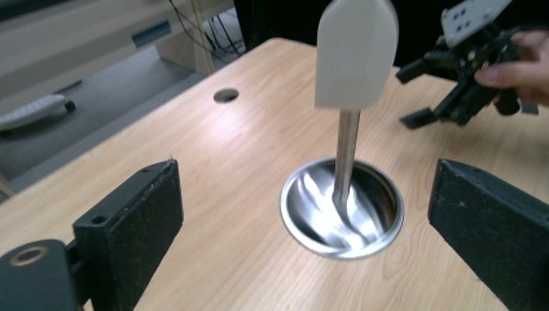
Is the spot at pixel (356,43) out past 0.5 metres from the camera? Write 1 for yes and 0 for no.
0
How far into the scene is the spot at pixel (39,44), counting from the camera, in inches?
About 43.9 inches.
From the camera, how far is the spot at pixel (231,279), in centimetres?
About 29.6 centimetres.
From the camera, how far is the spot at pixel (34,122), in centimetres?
About 165.7 centimetres.
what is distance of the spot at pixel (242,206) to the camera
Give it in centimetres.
About 35.8 centimetres.
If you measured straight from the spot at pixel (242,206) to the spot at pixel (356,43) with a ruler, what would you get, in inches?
About 9.3 inches.
